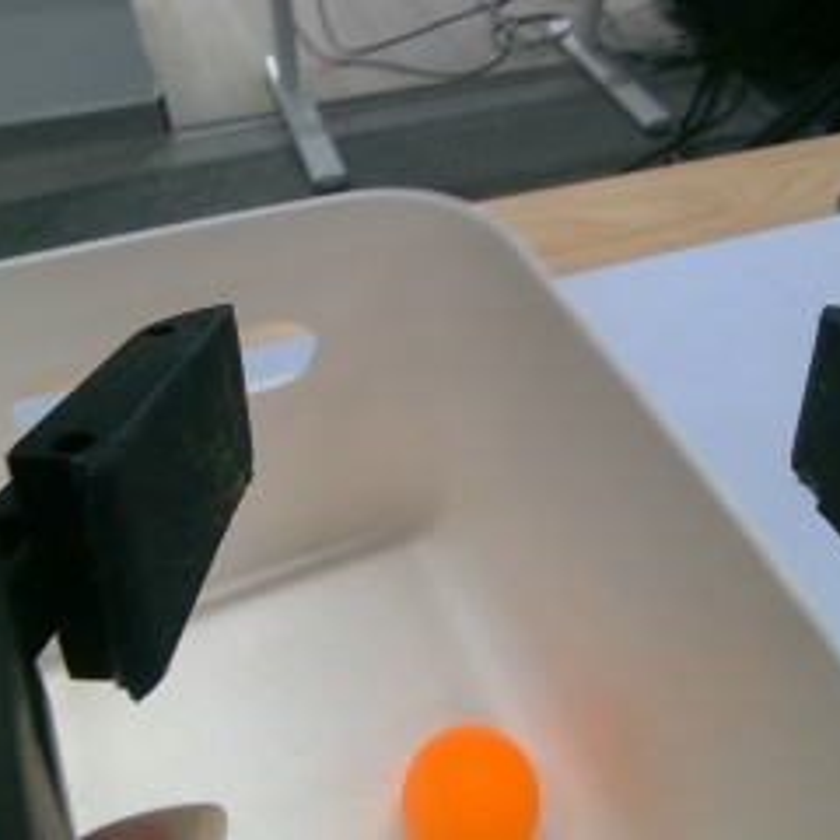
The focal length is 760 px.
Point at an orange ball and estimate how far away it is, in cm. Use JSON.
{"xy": [470, 785], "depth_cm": 22.7}
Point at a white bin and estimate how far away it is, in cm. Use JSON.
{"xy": [645, 526], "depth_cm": 17.4}
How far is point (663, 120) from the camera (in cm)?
180.8
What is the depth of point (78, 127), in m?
1.58
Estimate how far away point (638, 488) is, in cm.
17.1
